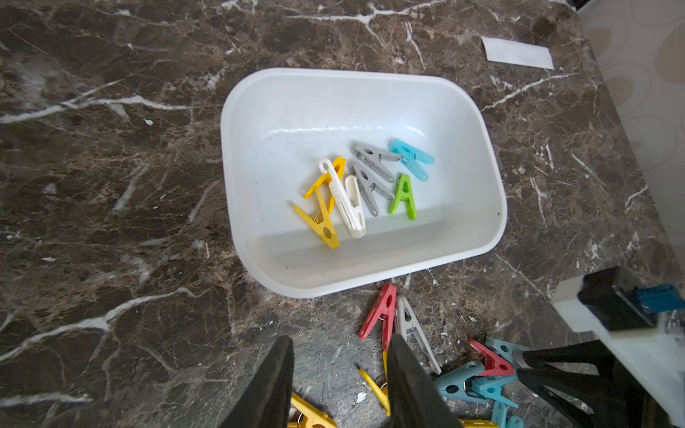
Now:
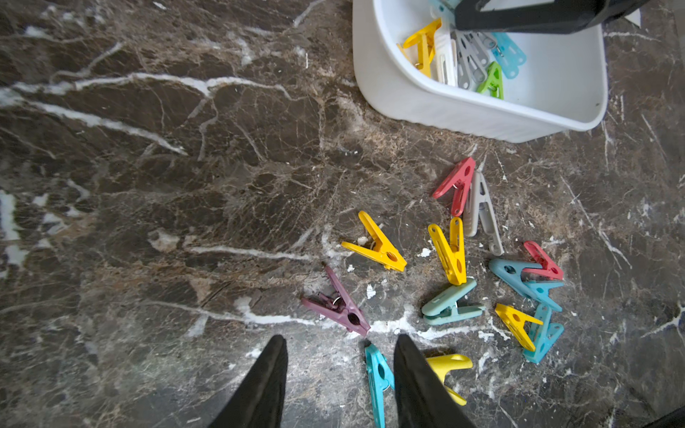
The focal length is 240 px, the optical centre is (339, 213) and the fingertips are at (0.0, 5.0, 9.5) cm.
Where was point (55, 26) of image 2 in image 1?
out of view
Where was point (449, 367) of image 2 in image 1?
out of view
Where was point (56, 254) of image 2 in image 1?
out of view
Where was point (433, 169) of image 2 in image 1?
[356, 306]
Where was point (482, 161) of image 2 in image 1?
[408, 275]
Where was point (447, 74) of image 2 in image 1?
[349, 218]
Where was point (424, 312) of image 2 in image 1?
out of view
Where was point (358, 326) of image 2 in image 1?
out of view
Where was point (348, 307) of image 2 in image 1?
out of view
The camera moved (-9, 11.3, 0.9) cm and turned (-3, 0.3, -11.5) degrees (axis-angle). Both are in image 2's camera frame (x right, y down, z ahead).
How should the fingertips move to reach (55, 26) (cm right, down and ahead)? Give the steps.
Same point in image 1: out of view, so can't triangulate
Depth by eye ~ 14.4 cm
Right of the camera ~ -17.1 cm
Down from the camera ~ -10.6 cm
From the fingertips = (right, down, depth) - fingertips = (-17.1, -10.6, 14.4) - (0.0, 5.0, 9.5) = (-17.1, -15.6, 4.9) cm
Between the fingers? no
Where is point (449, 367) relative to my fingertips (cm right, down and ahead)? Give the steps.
Same point in image 1: out of view, so can't triangulate
Depth by eye ~ 19.7 cm
Right of the camera ~ 9.1 cm
Down from the camera ~ 11.8 cm
From the fingertips = (right, down, depth) - fingertips = (9.1, 11.8, 19.7) - (0.0, 5.0, 9.5) = (9.1, 6.8, 10.2) cm
Between the fingers? no
